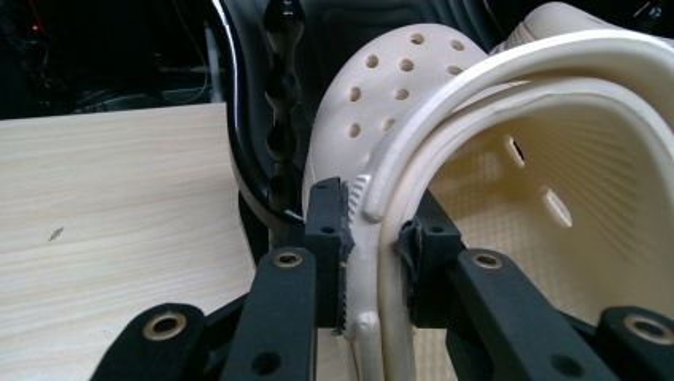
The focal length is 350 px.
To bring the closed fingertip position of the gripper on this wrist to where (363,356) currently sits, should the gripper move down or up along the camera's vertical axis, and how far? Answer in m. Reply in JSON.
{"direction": "down", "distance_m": 0.031}

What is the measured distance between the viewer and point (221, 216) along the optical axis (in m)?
0.33

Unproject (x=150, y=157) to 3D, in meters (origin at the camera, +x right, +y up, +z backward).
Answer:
(-0.214, 0.038, -0.393)

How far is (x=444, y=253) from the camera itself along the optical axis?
0.08m

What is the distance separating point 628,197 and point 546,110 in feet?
0.17

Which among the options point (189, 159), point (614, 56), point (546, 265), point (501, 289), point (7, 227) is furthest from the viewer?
point (189, 159)

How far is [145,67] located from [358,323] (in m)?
1.81

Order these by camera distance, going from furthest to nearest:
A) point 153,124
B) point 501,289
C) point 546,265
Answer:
point 153,124 > point 546,265 > point 501,289

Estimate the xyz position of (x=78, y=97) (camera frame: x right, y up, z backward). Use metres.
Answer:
(-1.189, 0.430, -1.574)

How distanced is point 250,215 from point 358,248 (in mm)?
252

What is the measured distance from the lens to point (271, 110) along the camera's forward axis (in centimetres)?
22.4

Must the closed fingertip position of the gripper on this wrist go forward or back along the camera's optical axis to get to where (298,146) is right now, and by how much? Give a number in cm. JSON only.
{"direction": "forward", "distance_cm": 6.4}

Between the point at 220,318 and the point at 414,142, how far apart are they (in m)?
0.06

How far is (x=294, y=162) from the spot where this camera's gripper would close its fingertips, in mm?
80

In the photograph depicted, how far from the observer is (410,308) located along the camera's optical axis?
3.21 inches

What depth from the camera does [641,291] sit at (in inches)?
4.76

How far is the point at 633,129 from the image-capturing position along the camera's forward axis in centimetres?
9.7

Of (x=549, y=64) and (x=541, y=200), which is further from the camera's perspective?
(x=541, y=200)

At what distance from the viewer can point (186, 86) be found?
71.87 inches

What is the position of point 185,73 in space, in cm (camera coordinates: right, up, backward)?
(-82.5, 63.6, -186.4)

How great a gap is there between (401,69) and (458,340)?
0.410 feet

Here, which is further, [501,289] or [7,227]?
[7,227]

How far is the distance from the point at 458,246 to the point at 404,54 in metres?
0.11

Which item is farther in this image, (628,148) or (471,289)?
(628,148)

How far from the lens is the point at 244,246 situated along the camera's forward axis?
309 mm

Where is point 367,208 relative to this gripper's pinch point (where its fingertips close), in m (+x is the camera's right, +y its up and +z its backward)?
(-0.002, 0.003, 0.031)

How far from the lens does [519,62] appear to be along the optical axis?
83 millimetres
